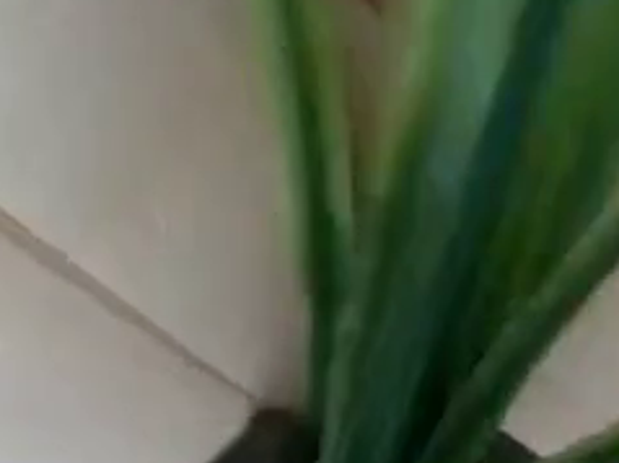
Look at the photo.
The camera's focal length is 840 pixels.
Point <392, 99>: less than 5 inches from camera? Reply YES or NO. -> YES
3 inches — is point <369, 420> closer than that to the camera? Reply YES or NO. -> NO
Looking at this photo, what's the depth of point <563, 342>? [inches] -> 3.9
